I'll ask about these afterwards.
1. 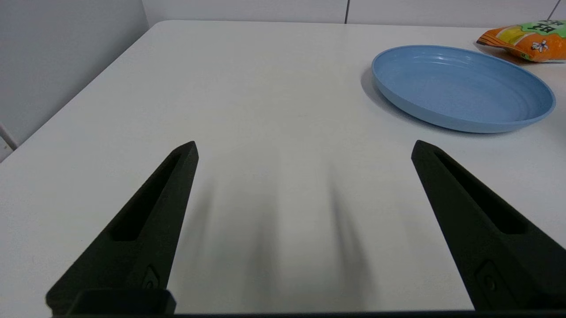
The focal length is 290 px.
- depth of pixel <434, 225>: 215 mm
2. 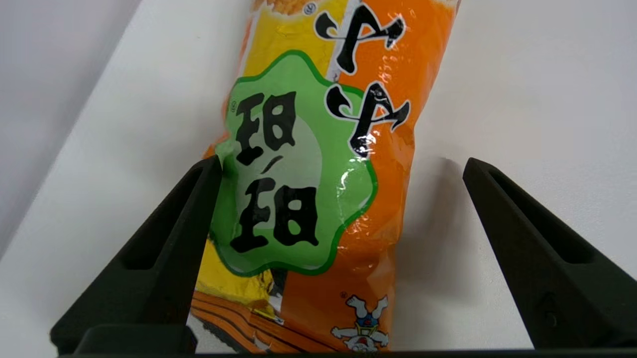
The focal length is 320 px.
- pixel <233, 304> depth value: 115 mm
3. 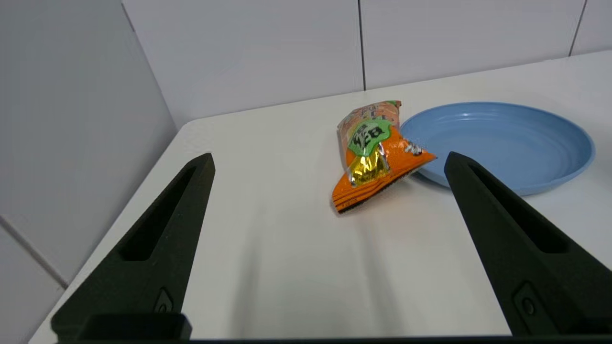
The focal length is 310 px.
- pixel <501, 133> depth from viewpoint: 402 mm
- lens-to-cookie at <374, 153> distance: 305 mm
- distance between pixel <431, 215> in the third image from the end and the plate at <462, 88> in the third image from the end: 238 mm
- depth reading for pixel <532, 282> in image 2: 83 mm
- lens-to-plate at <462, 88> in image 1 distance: 374 mm
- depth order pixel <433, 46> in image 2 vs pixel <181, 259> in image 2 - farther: pixel <433, 46> in image 2
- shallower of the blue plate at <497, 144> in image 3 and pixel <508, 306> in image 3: pixel <508, 306> in image 3
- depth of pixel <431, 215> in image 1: 222 mm
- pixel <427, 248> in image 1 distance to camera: 200 mm
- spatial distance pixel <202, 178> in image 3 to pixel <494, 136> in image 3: 406 mm
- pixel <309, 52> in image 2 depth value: 104 mm
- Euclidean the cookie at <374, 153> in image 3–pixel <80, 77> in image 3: 382 mm
